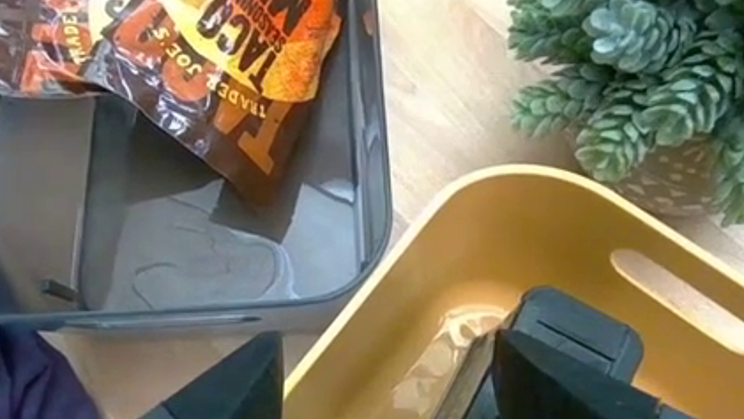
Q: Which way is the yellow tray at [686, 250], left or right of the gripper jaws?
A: right
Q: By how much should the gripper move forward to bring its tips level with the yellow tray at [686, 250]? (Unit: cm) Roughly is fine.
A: 5 centimeters
